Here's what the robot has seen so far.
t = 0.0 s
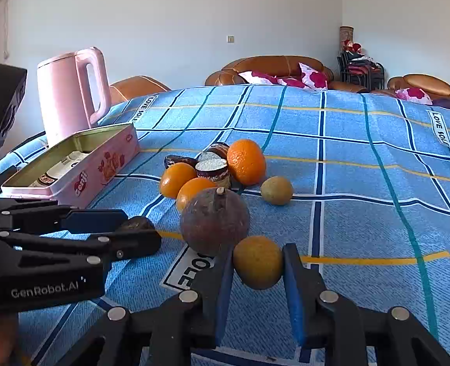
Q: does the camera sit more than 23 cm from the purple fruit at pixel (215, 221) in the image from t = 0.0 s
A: no
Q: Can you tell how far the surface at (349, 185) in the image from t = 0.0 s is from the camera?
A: 21.8 cm
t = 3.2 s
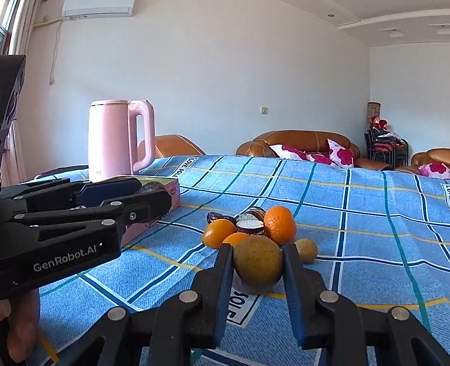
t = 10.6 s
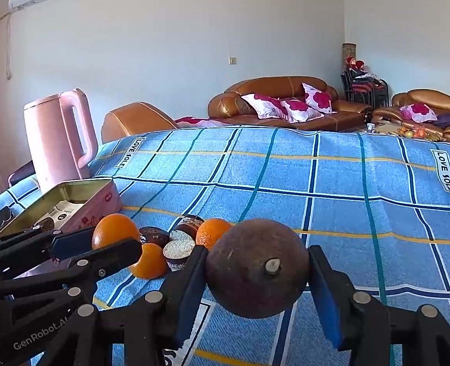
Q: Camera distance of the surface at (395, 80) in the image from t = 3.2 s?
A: 324.8 cm
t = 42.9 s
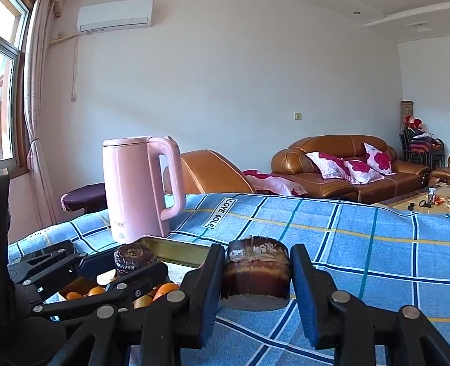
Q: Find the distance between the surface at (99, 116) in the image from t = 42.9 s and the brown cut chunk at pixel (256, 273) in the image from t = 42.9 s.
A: 243.4 cm
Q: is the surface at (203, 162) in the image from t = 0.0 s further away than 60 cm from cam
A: no
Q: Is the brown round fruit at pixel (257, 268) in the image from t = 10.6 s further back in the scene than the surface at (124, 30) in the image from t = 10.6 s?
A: no
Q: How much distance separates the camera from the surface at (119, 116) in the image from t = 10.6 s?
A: 127.0 cm
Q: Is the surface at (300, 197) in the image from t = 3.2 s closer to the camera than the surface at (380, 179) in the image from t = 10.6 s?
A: no
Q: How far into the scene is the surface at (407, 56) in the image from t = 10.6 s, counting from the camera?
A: 260.2 cm
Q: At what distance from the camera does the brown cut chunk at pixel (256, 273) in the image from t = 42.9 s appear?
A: 9.8 cm
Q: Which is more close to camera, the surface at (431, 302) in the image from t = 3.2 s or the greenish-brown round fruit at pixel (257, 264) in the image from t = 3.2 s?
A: the greenish-brown round fruit at pixel (257, 264) in the image from t = 3.2 s
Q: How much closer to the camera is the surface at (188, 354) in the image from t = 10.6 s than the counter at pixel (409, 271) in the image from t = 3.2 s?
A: 3.7 cm
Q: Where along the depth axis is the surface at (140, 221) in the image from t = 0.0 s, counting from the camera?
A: 17.6 cm
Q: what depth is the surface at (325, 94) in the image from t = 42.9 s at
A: 279.6 cm
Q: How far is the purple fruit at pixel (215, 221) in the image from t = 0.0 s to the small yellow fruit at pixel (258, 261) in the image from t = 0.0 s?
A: 5.1 cm
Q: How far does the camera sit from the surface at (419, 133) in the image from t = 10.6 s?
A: 136.4 cm
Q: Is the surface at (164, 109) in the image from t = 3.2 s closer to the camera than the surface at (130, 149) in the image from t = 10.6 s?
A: no
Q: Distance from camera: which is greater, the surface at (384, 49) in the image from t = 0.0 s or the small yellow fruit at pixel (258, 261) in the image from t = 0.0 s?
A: the surface at (384, 49) in the image from t = 0.0 s
